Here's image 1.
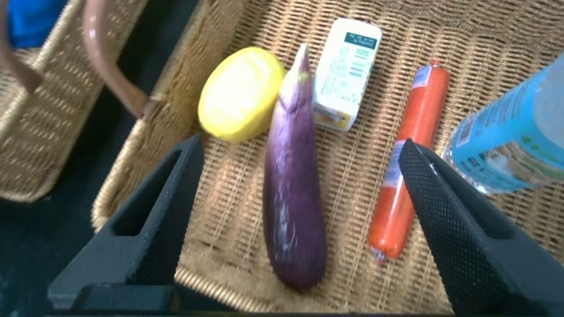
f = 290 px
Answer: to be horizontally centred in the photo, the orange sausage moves left.
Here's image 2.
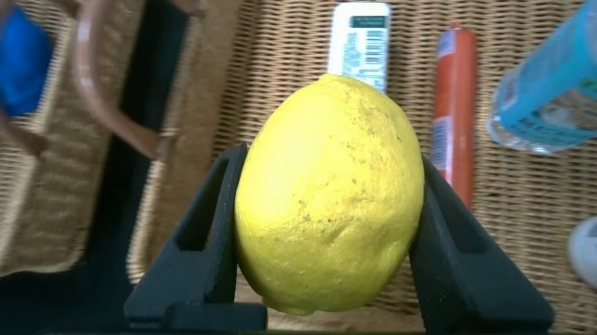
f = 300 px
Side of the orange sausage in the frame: right.
